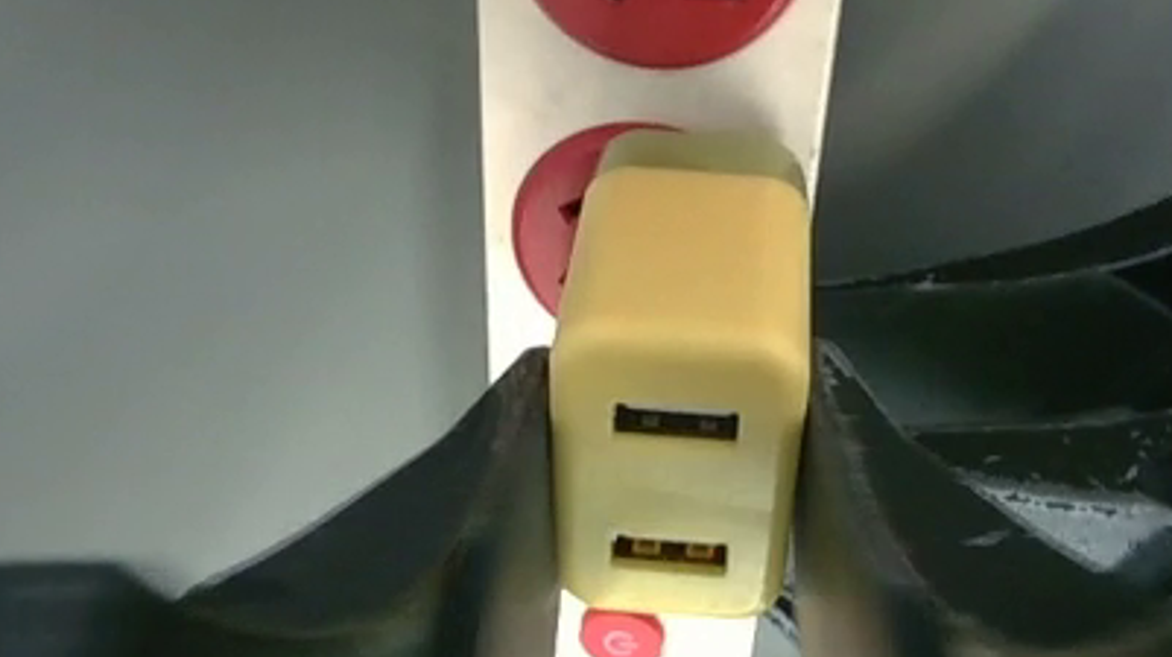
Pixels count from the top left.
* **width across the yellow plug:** 0.027 m
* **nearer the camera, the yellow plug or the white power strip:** the yellow plug
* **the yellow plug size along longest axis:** 0.058 m
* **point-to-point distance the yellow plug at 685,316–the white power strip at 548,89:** 0.043 m
